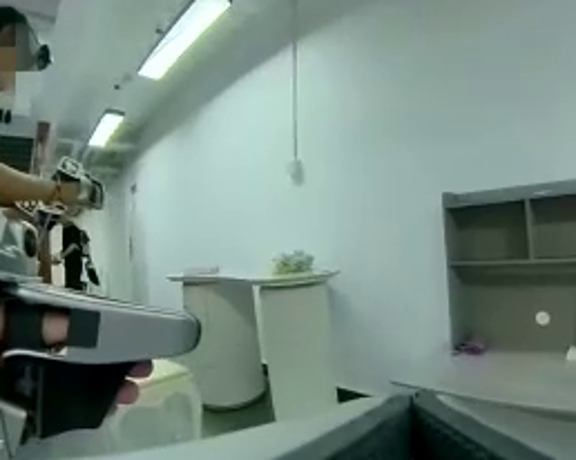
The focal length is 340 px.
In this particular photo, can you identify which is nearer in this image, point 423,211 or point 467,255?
point 467,255

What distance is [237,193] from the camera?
2541 millimetres

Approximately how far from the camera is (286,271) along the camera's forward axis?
149.4 centimetres

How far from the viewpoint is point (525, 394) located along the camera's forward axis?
2.200 ft

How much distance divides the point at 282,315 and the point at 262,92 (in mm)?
1604

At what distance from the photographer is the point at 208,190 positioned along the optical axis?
2.919 m

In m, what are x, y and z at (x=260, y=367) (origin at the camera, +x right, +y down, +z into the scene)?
(-0.191, 0.802, 1.991)

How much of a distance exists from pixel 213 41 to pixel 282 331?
260.6cm

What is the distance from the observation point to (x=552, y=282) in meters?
0.901

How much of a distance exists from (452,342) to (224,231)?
6.459 feet

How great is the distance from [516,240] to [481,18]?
939 mm

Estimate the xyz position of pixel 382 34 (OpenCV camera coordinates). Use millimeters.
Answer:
(416, -984, 1505)

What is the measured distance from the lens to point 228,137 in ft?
8.782

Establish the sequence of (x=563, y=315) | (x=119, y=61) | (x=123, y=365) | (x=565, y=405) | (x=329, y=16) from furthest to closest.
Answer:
(x=119, y=61) > (x=329, y=16) > (x=563, y=315) > (x=565, y=405) > (x=123, y=365)

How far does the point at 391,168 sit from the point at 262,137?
3.628 ft

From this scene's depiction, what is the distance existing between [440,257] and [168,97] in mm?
3672

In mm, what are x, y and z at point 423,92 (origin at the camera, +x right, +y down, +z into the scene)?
(556, -610, 1323)

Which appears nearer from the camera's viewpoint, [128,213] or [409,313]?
[409,313]

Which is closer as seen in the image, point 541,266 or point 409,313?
point 541,266

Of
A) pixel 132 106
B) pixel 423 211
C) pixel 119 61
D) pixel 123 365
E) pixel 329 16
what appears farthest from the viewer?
pixel 132 106

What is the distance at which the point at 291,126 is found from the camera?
2.055 m

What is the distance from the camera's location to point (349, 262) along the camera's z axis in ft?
5.487

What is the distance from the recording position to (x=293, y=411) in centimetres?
137.0
